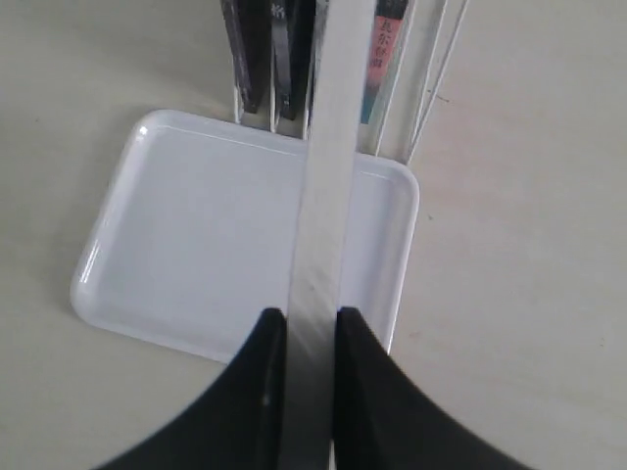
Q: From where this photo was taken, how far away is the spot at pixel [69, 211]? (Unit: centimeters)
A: 43.3 centimeters
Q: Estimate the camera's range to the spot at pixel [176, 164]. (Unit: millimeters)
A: 440 millimeters
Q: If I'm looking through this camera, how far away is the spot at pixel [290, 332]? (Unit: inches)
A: 4.1 inches
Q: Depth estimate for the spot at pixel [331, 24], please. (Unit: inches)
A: 4.1 inches
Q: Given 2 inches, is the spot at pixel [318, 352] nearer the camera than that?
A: No
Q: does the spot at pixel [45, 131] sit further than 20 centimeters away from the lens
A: Yes
